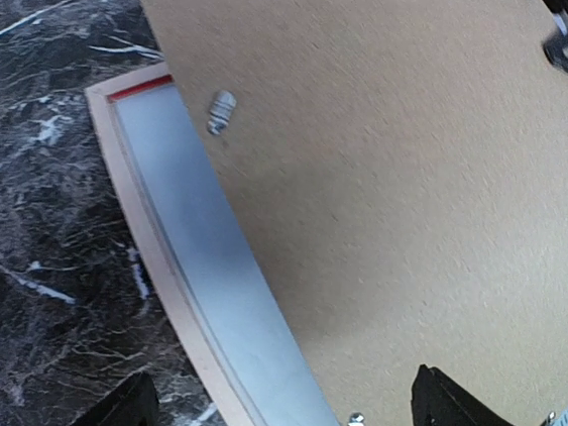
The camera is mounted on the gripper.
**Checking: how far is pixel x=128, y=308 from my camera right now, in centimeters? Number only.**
22.0

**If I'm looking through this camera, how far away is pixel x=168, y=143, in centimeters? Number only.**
25.5

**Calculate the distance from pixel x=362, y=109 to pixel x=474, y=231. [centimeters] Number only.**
9.3

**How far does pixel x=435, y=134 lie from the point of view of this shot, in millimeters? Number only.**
177

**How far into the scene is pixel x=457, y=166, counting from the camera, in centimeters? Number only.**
17.7

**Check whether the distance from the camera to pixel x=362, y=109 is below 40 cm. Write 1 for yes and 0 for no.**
1

